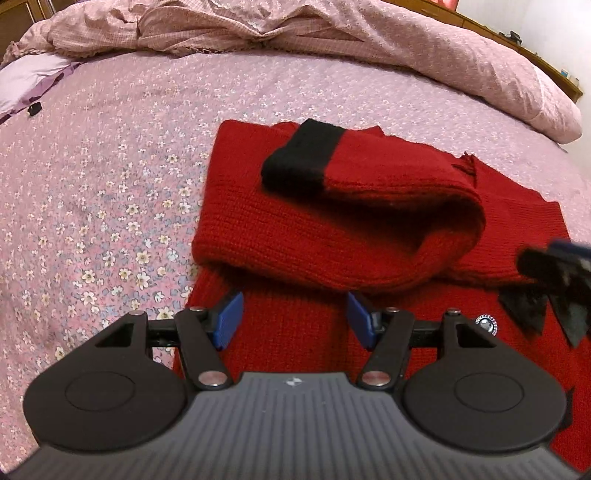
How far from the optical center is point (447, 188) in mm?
152

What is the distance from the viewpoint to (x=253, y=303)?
16.3 centimetres

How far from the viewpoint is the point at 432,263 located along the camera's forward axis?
0.160m

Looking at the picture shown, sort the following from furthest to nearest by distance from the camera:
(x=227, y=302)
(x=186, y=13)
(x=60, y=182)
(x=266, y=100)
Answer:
(x=186, y=13)
(x=266, y=100)
(x=60, y=182)
(x=227, y=302)

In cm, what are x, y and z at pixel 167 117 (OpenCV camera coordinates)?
(-16.1, -14.4, 30.0)

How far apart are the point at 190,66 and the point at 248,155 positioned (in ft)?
1.207

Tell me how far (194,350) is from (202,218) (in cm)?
11.5

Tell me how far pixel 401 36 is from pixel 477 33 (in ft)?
6.720

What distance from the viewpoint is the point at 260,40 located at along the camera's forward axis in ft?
1.609

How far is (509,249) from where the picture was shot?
20.2 cm

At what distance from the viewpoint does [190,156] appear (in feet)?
0.827

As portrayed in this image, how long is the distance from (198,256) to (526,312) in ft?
0.899

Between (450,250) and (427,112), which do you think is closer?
(450,250)

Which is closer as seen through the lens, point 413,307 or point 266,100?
point 413,307

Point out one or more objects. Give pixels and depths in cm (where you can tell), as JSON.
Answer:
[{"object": "bed", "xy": [110, 177], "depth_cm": 22.1}, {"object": "quilt", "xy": [332, 40], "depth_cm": 48.8}, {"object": "black cuff", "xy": [299, 155], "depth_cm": 19.0}, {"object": "silver button", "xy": [487, 325]}, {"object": "dark collar", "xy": [524, 306], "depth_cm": 18.0}, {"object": "red sweater", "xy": [280, 236], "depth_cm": 16.6}]

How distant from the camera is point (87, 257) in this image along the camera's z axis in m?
0.168

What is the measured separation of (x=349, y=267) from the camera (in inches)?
6.39

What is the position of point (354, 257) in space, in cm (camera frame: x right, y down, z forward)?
(3.6, 1.5, 16.6)
